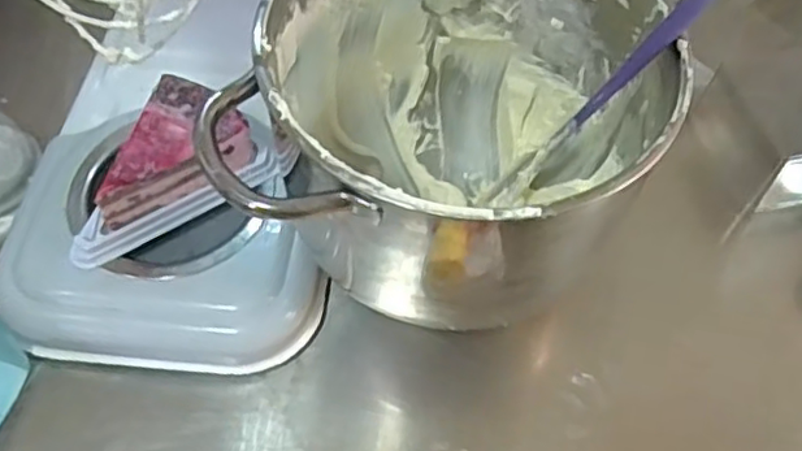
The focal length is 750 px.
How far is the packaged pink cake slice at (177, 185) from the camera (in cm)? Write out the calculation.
Opposite edges: (198, 83), (87, 270)
Physical span ≈ 14.9 cm
Apparent span = √((198 - 87)² + (270 - 83)²) = 217 px
Distance = focal length × physical span / apparent span = 750 × 14.9 / 217 = 51.5 cm
